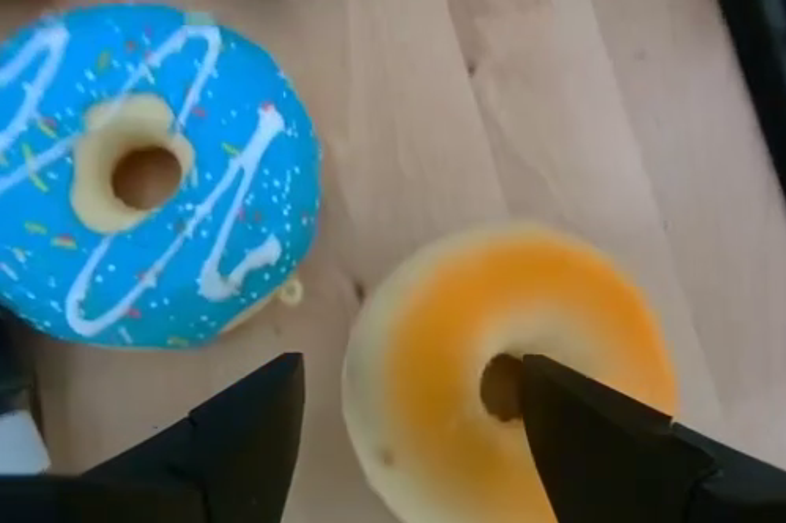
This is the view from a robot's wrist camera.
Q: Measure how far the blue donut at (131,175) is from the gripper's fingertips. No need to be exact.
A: approx. 9 cm
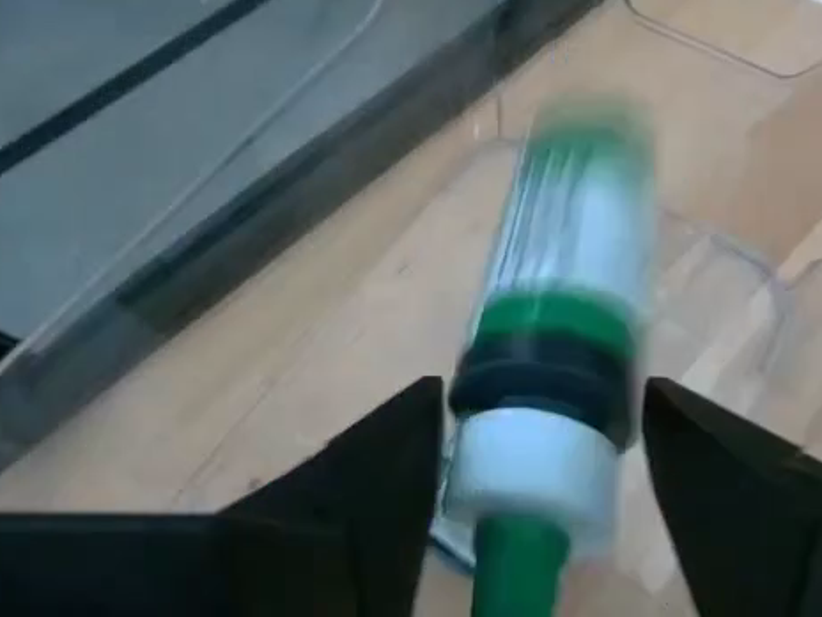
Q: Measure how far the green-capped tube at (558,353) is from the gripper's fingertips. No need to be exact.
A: approx. 2 cm
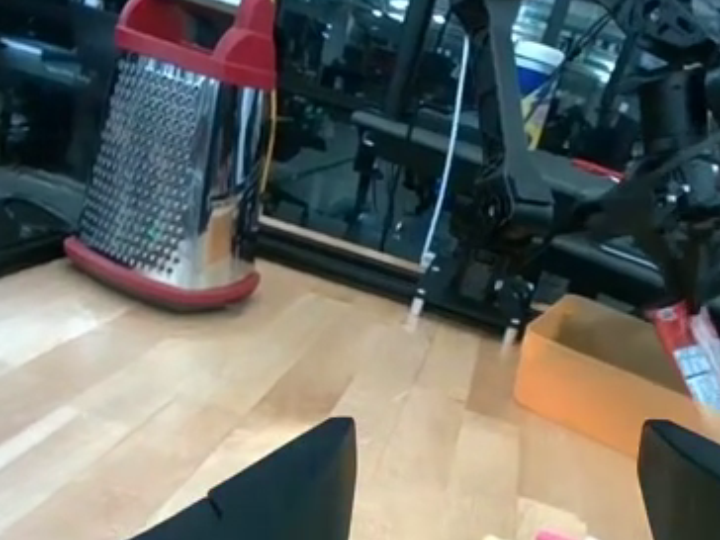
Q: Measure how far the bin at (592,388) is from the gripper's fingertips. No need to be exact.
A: approx. 44 cm
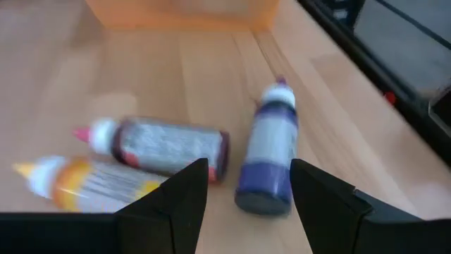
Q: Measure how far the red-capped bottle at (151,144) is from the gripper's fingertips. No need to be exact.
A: approx. 8 cm
